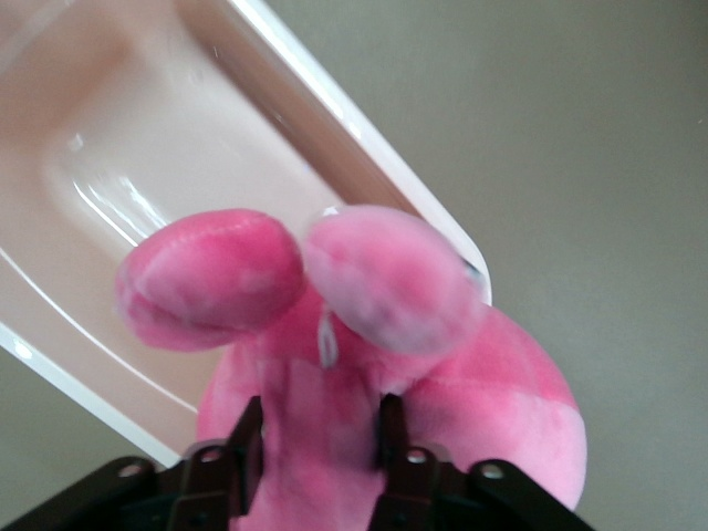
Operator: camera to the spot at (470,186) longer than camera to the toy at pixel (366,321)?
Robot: Yep
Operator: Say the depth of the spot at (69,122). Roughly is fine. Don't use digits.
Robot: Three hundred thirty-nine millimetres
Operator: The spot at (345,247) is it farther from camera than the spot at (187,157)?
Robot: Nope
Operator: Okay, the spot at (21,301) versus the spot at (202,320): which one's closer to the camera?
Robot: The spot at (202,320)
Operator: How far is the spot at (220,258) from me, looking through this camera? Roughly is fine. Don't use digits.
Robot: One hundred forty millimetres
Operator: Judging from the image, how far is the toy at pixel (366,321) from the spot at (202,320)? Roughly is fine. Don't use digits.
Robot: Fifty-five millimetres
